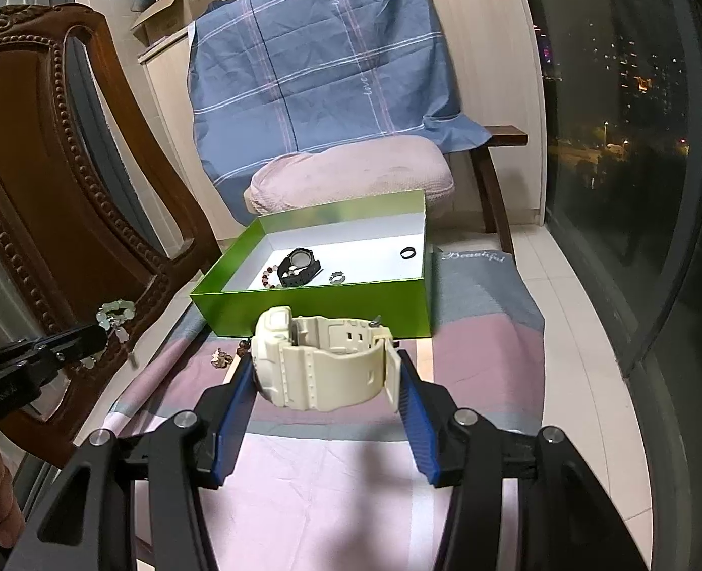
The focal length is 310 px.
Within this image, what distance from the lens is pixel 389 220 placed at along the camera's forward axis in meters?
0.446

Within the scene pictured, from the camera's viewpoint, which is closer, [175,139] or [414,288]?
[414,288]

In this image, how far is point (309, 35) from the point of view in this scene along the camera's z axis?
0.789 m

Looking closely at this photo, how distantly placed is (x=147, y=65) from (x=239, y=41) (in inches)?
21.29

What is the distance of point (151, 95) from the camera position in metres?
0.991

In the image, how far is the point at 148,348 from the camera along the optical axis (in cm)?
35.0

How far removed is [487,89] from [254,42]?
834 mm

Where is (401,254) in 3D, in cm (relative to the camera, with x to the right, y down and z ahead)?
(6.9, -4.2, 41.9)

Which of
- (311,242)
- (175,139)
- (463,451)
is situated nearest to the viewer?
(463,451)

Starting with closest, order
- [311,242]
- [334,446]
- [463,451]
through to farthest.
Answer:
[463,451] < [334,446] < [311,242]

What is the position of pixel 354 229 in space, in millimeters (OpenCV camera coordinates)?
(5, -84, 467)

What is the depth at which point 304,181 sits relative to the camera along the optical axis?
544 mm

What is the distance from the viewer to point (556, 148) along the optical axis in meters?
0.906

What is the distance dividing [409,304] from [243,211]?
2.943 ft

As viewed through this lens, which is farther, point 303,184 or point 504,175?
point 504,175

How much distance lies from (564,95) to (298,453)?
3.980 ft

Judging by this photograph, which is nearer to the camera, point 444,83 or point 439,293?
point 439,293

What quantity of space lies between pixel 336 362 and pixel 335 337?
0.041m

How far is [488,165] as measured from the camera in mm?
811

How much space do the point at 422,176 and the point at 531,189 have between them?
893 millimetres

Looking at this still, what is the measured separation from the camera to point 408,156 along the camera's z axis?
55.0 cm

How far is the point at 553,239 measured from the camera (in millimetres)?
1052

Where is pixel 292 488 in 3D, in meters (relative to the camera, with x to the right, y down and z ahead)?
(-0.043, 0.161, 0.206)
